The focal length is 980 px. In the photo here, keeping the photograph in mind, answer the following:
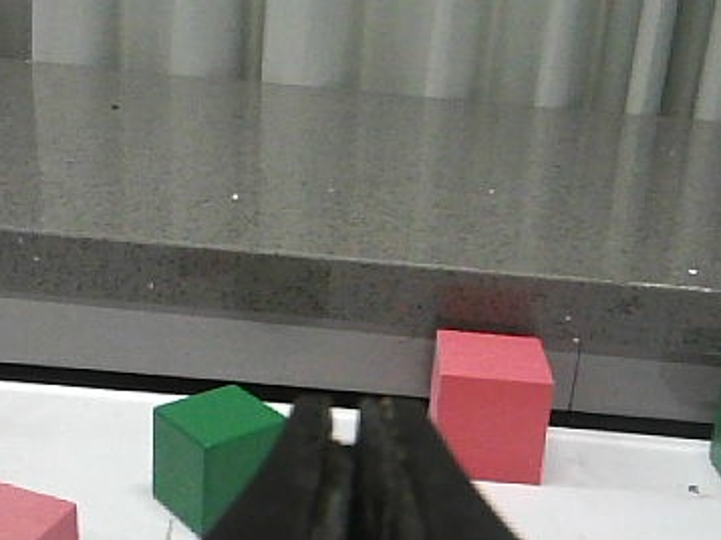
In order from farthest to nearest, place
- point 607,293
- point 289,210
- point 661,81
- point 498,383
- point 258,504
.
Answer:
point 661,81, point 289,210, point 607,293, point 498,383, point 258,504

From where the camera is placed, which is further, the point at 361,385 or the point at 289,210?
the point at 289,210

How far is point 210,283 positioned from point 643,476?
26.6cm

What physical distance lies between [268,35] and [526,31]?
30.4cm

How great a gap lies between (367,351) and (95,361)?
0.165 meters

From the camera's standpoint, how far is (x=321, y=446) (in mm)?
106

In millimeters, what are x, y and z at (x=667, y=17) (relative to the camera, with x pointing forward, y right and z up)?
(1116, 349, 287)

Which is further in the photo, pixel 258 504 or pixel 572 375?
pixel 572 375

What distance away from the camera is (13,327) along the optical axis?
1.952 ft

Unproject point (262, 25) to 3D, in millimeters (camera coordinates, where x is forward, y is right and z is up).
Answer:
(1189, -118, 296)

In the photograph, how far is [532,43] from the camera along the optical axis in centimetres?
114.6

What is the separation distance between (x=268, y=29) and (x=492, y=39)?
26.6cm

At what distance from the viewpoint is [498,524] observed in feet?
0.292

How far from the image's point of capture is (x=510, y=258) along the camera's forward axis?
0.585 m

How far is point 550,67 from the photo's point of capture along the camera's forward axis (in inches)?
44.79

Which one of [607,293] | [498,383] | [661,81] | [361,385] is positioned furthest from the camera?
[661,81]

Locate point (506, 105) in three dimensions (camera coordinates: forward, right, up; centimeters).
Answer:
(112.8, 16.8, 18.9)

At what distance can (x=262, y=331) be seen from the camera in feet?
1.925

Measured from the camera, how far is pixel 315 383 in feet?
1.964

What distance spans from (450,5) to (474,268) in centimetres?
63.1

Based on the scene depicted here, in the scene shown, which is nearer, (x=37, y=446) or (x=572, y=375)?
(x=37, y=446)

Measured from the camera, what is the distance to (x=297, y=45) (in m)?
1.150

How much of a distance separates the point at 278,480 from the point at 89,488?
0.419 metres
